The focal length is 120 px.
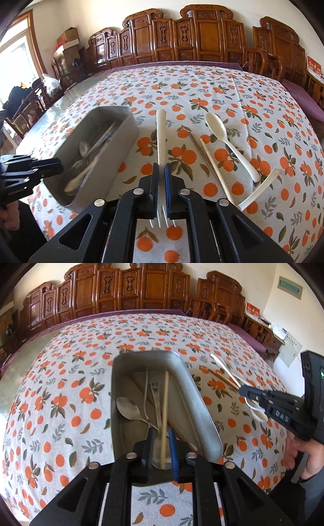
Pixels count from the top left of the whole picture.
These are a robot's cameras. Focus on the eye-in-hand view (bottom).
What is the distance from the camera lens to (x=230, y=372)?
304 millimetres

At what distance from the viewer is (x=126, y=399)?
0.192 metres

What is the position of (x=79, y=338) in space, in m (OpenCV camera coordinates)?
(-0.298, -0.225, 0.338)

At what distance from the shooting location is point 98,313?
2.850ft

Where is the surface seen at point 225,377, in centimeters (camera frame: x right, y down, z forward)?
(16.5, -6.0, 28.8)

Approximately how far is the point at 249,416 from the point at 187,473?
237 millimetres

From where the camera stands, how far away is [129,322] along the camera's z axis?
429 millimetres

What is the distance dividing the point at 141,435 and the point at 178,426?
0.199ft

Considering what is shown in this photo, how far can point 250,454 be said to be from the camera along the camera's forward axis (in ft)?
0.570

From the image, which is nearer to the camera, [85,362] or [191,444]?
[191,444]

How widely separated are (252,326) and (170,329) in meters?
1.314

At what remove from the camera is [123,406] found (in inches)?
7.25

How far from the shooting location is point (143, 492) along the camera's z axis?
13.2 centimetres

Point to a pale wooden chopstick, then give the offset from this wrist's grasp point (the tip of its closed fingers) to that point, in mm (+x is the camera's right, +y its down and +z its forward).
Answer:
[165, 409], offset (6, -21, 76)

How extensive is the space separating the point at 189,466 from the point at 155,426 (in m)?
0.120

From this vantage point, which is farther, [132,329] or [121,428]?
[132,329]

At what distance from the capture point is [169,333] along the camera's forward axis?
390 millimetres

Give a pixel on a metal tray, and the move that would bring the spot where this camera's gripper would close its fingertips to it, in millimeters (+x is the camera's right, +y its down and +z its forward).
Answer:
(194, 392), offset (49, -47, 51)

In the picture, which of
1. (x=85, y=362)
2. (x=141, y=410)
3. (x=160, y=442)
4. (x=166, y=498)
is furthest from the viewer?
(x=85, y=362)
